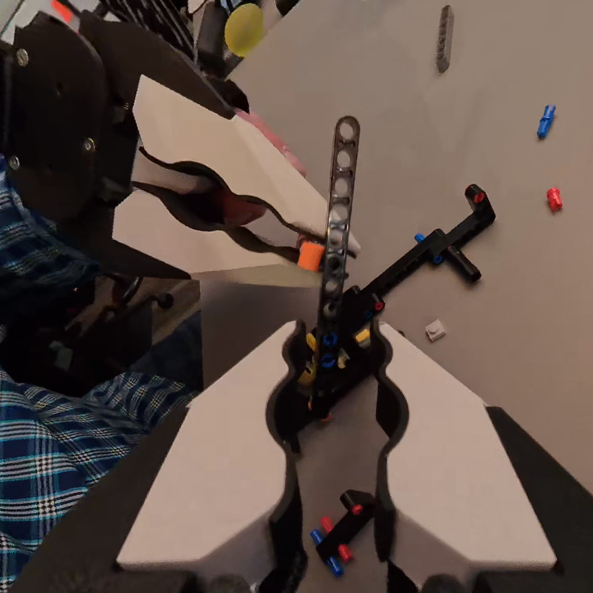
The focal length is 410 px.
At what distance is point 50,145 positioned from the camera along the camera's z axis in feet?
0.643

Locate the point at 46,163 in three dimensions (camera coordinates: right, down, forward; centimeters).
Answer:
(-10.3, -5.2, 19.8)

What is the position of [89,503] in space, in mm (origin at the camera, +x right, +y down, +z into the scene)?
(-36, 37, 70)

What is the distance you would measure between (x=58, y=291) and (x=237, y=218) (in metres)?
0.184

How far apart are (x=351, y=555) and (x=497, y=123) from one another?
0.249 meters

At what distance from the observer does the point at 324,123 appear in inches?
14.66

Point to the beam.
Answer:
(340, 214)

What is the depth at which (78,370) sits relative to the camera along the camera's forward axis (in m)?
1.736

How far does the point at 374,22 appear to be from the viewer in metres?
0.396

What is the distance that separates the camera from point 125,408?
13.54 inches

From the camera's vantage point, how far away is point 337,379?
0.725 ft

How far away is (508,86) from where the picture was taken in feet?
0.842

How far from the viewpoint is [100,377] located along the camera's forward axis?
1631mm

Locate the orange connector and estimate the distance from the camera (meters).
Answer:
[309,255], 0.147 meters
